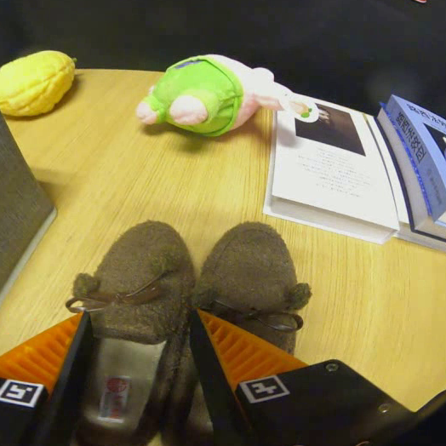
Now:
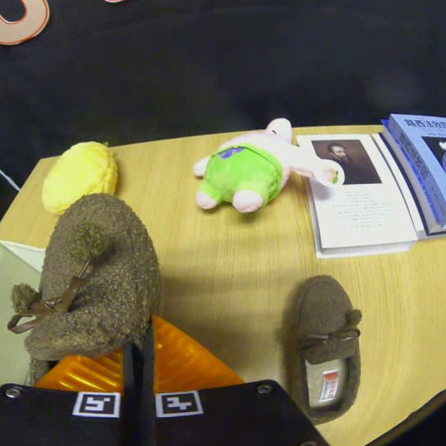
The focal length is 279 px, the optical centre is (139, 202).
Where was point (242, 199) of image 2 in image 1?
[180, 104]
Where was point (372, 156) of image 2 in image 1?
[359, 128]
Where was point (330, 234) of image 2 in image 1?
[286, 181]
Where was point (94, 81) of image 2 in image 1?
[89, 6]
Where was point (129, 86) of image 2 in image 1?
[121, 16]
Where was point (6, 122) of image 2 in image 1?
out of view
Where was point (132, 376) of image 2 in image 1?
on the gripper
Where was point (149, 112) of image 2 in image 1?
[133, 46]
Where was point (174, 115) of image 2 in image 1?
[157, 53]
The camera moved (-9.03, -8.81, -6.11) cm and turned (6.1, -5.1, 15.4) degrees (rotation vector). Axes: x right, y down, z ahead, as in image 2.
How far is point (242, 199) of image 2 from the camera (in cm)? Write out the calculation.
Match in image 1: (180, 104)
Lens distortion: too large to triangulate
Estimated depth: about 33.6 cm
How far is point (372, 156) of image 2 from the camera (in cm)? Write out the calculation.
Match in image 1: (359, 128)
Lens distortion: too large to triangulate
Estimated depth: about 35.2 cm
